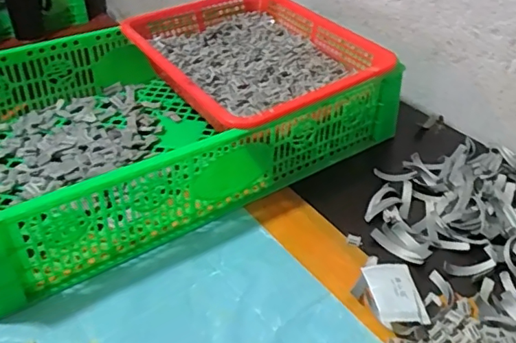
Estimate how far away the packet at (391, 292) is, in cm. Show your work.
Endpoints: (361, 269), (430, 323)
Physical size: about 7.4 cm
Size in pixels = sqrt((430 - 361)^2 + (323 - 269)^2) = 88 px
Focal length: about 530 px
Distance = focal length * physical size / size in pixels = 530 * 7.4 / 88 = 44.6 cm
